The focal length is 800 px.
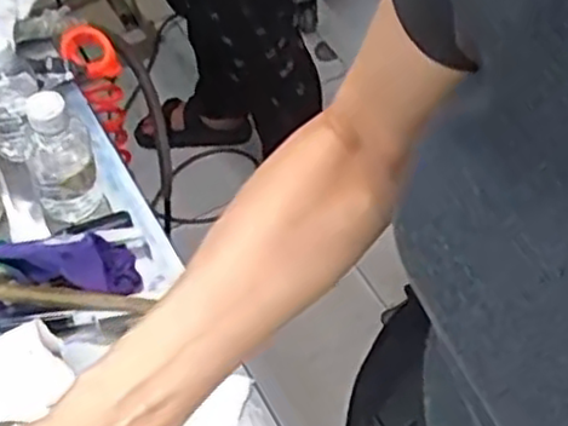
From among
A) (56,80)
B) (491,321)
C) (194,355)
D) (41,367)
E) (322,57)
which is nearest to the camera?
(491,321)

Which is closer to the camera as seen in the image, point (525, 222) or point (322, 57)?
point (525, 222)

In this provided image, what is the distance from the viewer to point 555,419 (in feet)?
0.812

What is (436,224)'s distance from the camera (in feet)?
0.927

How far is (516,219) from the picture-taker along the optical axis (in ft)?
0.834

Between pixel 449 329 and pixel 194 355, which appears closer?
pixel 449 329

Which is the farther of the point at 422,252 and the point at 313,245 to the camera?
the point at 313,245

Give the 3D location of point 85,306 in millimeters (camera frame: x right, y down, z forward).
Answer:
(-167, 79, 666)

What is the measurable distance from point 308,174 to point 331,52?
166.4 cm

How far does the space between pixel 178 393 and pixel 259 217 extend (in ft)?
0.325

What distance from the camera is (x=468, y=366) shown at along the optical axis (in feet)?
0.909

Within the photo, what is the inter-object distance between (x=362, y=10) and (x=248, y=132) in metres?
0.537

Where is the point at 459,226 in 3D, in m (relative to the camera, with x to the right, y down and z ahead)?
(0.059, 0.005, 0.273)

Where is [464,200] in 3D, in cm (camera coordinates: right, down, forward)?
(6.0, -0.4, 27.0)

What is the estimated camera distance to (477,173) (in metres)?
0.262

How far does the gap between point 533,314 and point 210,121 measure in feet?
5.372

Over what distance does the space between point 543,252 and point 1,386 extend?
1.607 ft

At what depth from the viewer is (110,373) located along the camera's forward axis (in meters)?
0.390

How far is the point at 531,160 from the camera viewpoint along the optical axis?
0.242 meters

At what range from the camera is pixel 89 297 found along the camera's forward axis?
66.5cm

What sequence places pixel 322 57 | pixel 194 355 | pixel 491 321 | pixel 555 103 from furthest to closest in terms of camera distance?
pixel 322 57
pixel 194 355
pixel 491 321
pixel 555 103

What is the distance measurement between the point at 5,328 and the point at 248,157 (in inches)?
46.99

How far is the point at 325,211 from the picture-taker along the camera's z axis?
0.425 metres
